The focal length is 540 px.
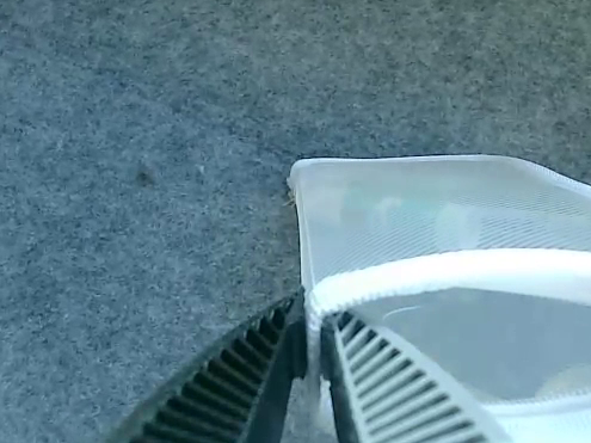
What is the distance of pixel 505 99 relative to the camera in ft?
1.069

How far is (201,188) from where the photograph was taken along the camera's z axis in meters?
0.322

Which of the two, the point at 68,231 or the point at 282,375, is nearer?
the point at 282,375

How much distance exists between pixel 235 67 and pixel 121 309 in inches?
6.46

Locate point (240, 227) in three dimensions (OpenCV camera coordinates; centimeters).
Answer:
(-3.1, 0.3, 31.2)

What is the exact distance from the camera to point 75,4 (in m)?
0.374

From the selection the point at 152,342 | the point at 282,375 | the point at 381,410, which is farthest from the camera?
the point at 152,342

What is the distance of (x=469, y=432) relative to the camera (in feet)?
0.289

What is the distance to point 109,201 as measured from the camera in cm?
32.4

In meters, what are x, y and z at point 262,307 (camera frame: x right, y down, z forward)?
(-0.018, 0.047, 0.295)

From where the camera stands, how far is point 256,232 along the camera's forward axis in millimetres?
310

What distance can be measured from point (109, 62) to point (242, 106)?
3.69 inches

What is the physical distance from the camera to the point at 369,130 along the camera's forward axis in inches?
12.83

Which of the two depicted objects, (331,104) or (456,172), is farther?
(331,104)

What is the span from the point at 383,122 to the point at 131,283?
0.174 m

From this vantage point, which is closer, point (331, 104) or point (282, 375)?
point (282, 375)

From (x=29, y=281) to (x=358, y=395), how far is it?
0.869 feet

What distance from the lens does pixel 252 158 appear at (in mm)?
326

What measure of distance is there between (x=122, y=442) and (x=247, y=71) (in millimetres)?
290

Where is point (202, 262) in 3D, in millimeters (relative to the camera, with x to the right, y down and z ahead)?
(-52, 23, 307)

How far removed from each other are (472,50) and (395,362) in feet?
0.931

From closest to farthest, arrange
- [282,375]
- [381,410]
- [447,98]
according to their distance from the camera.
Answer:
[381,410] → [282,375] → [447,98]

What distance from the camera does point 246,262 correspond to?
30.5 cm
